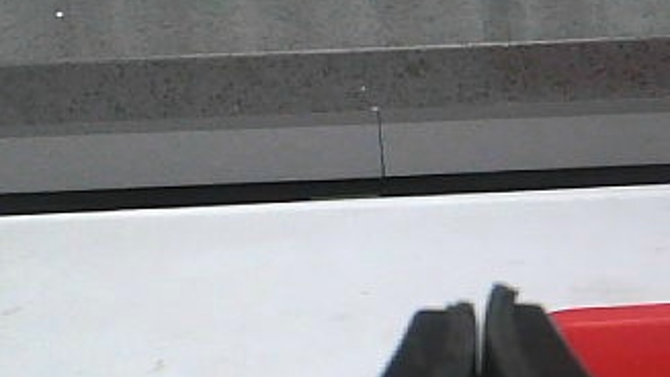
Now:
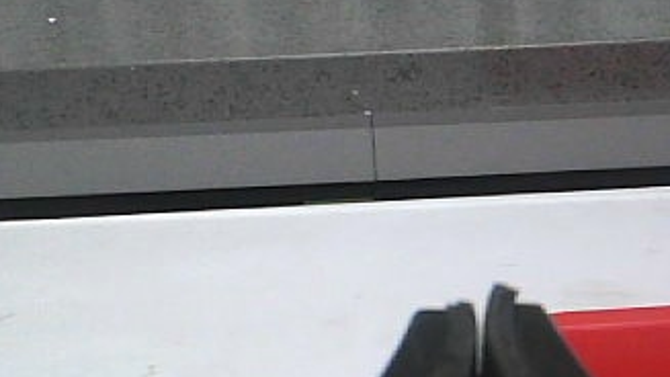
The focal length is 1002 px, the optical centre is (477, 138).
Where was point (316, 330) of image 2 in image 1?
[323, 326]
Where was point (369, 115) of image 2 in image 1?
[377, 111]
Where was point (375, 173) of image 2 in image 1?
[383, 169]
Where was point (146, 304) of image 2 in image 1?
[153, 299]
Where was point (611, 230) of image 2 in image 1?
[619, 227]
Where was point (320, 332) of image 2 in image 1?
[327, 328]
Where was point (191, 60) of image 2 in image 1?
[198, 55]
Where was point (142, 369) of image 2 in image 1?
[149, 364]
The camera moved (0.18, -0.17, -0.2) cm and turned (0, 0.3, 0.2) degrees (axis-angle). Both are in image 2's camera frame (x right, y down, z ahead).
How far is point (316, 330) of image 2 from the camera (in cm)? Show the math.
Same point in image 1: (323, 326)
Lens distortion: small
With the camera's turn undone = (323, 326) rotated by (0, -0.3, -0.2) degrees = (318, 327)
Parallax in y = 327 - 330 = -3 px, too small to triangulate
Depth ~ 50.5 cm
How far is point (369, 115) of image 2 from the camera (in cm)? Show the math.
Same point in image 1: (377, 111)
Lens distortion: small
With the camera's turn undone = (377, 111) rotated by (0, -0.3, -0.2) degrees = (372, 111)
Parallax in y = 111 - 115 = -4 px, too small to triangulate
Depth ~ 62.4 cm
